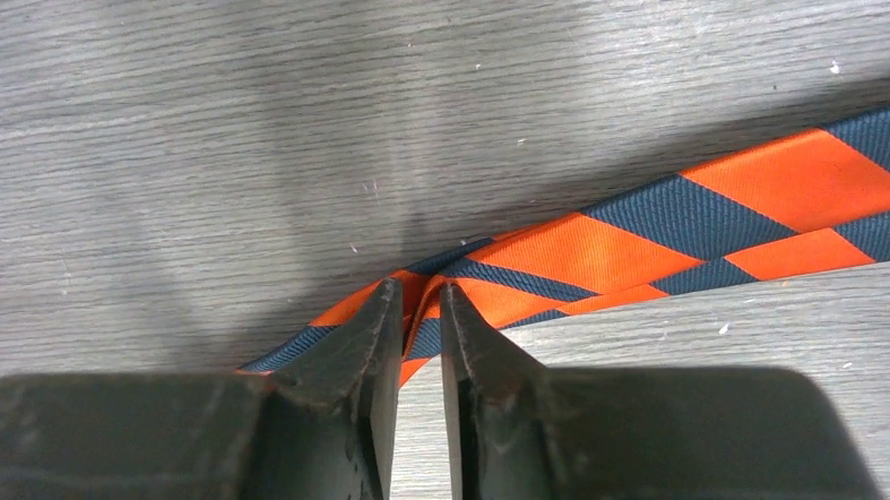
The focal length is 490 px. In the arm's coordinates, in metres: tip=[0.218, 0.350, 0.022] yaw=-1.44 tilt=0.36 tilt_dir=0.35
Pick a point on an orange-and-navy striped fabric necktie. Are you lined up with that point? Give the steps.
Orange-and-navy striped fabric necktie: pixel (796, 208)
Spot straight below the gripper: (420, 290)
Error right in the image ~ 0.101 m
Error up in the image ~ 0.032 m
Image right, in the arm's axes = (cos(yaw), sin(yaw)) = (cos(-1.44), sin(-1.44)) = (0.130, -0.991)
Image up, in the arm's axes = (-sin(yaw), cos(yaw)) = (0.991, 0.130)
Move = error right * image right + error up * image up = 0.101 * (0.130, -0.991) + 0.032 * (0.991, 0.130) = (0.045, -0.096) m
Goal = tip + move = (0.218, 0.350) + (0.045, -0.096) = (0.263, 0.254) m
Length of the move = sqrt(0.045**2 + (-0.096)**2) = 0.106 m
Lined up (within 0.02 m)? 0.106 >= 0.02, so no
